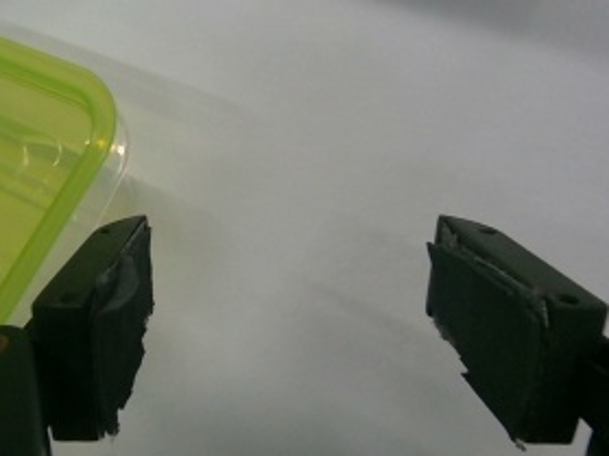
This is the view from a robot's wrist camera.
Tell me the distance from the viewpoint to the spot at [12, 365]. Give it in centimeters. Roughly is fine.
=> 6 centimeters from the camera.
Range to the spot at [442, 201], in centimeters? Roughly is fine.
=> The spot at [442, 201] sits about 16 centimeters away.
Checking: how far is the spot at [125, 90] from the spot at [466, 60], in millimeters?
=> I'd say 131 millimeters.
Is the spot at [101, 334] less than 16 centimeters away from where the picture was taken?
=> yes
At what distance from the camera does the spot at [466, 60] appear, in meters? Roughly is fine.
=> Approximately 0.18 meters.
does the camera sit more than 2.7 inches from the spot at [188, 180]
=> yes
